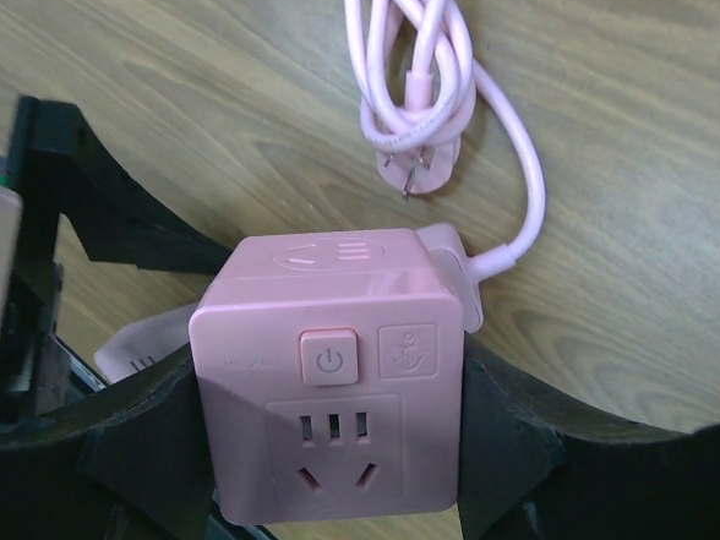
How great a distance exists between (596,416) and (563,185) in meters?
0.148

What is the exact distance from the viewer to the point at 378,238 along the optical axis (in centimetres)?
14.8

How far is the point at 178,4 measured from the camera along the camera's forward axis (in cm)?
26.0

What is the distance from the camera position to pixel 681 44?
185 millimetres

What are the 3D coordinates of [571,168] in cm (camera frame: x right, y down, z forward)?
(8.8, -4.3, 20.3)

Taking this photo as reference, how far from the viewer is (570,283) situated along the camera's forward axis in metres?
0.208

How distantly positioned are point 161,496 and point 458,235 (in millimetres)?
154

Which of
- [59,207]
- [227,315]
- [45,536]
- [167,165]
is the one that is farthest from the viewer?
[167,165]

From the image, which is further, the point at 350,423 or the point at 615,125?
the point at 615,125

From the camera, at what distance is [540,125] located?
205mm

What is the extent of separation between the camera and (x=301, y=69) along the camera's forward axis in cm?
24.0

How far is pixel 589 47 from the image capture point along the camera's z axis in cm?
19.6

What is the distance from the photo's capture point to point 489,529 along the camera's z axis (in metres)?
0.092

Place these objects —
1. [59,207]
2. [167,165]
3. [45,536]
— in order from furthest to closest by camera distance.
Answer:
[167,165]
[59,207]
[45,536]

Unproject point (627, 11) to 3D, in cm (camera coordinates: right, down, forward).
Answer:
(10.5, -10.2, 19.0)

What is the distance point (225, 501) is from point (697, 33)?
226 millimetres

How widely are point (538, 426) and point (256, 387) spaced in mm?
60

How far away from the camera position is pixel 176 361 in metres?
0.110

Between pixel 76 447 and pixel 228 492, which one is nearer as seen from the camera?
pixel 76 447

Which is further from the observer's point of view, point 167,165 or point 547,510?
point 167,165

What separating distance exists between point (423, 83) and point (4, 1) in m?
0.296

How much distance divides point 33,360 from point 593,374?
0.732 ft

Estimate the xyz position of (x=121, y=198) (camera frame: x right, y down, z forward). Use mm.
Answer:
(-97, -29, 194)
